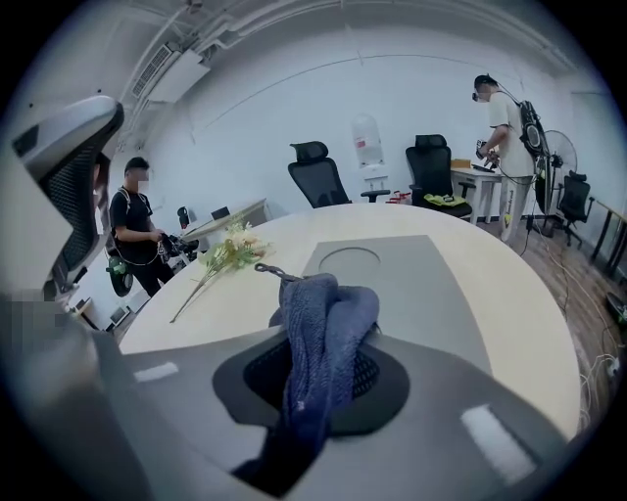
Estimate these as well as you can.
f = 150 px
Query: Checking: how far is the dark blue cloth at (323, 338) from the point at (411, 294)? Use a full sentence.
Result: A string stretched from the dark blue cloth at (323, 338) to the point at (411, 294) would measure 4.3 inches.
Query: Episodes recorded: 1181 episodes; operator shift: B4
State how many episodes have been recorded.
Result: 1181 episodes
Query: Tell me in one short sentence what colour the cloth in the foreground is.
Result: The cloth is dark blue.
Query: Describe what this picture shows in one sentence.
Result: A wide-angle view of an office-like room shows a crumpled cloth in the foreground, a pale table with flowers on it, black chairs, a water dispenser and two people wearing equipment.
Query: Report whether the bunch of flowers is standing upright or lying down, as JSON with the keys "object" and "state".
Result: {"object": "bunch of flowers", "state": "lying down"}
